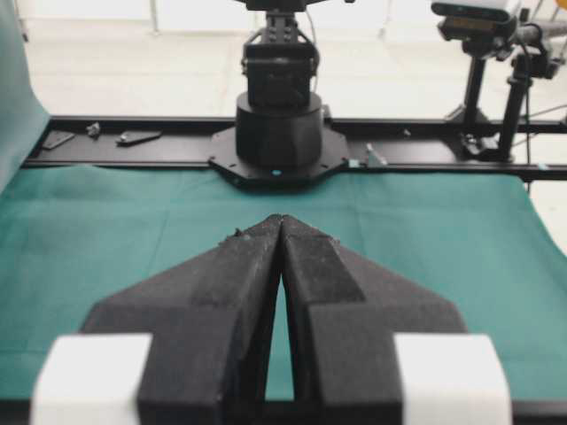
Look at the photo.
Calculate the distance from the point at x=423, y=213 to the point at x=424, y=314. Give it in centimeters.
63.4 centimeters
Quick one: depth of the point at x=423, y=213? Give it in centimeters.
Roughly 67.6 centimeters.
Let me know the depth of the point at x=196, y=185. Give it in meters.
Roughly 0.719 meters from the viewpoint.
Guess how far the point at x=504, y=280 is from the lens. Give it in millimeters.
It's about 576 millimeters away.
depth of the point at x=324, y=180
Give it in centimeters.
It's about 73.2 centimeters away.
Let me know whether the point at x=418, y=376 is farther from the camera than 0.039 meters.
yes
